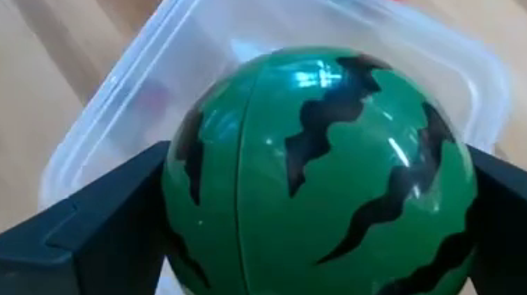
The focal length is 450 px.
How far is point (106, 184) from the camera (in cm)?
7.9
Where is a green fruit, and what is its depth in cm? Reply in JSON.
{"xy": [321, 187], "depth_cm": 7.0}
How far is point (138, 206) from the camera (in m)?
0.080
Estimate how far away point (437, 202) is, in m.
0.073
